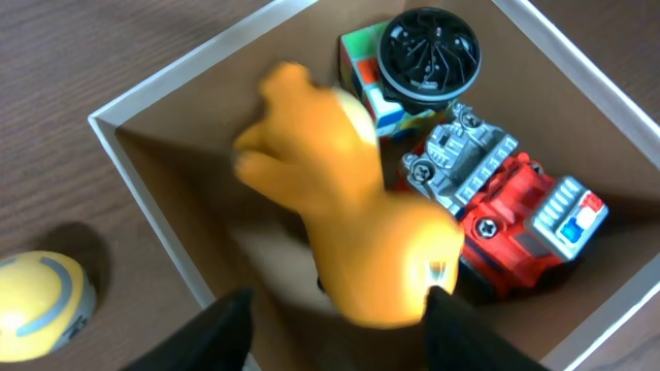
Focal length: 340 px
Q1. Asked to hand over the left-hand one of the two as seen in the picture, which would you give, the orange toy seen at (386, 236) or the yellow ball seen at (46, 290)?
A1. the yellow ball

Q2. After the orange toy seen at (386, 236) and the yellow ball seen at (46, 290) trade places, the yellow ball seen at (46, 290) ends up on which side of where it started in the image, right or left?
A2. right

